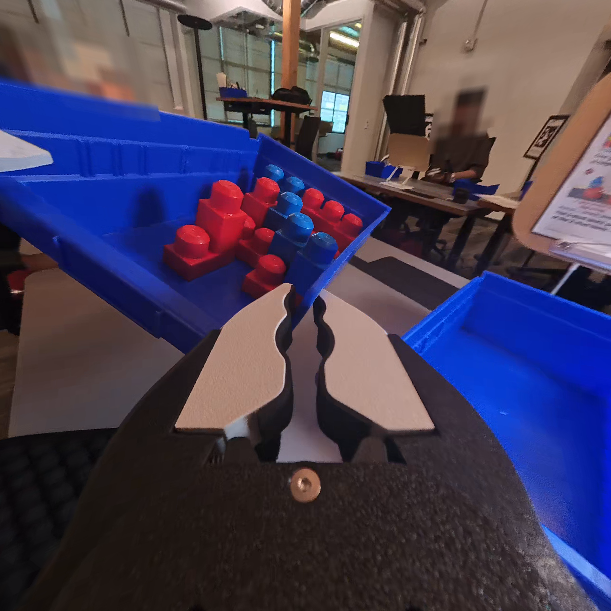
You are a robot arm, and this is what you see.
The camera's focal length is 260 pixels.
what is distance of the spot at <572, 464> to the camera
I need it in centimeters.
26.2 centimeters
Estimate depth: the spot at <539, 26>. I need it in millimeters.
3042 millimeters
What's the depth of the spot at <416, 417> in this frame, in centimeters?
6.6 centimeters
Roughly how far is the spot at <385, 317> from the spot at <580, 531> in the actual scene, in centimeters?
29.9 centimeters
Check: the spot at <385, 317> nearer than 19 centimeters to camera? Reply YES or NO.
NO
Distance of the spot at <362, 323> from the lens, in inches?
3.9 inches
